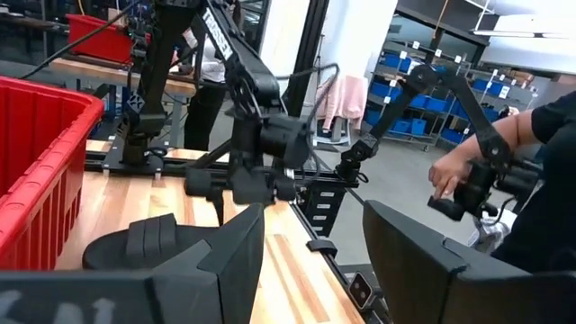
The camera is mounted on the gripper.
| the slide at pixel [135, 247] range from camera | 41.7 cm. |
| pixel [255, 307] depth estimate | 43.1 cm. |
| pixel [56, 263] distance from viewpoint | 40.5 cm. |
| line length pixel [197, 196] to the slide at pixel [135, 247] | 11.6 cm. |
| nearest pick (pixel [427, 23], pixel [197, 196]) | Pixel [197, 196]. |
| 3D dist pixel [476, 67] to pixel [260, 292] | 705.3 cm. |
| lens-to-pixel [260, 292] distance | 46.1 cm. |
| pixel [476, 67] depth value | 592.2 cm. |
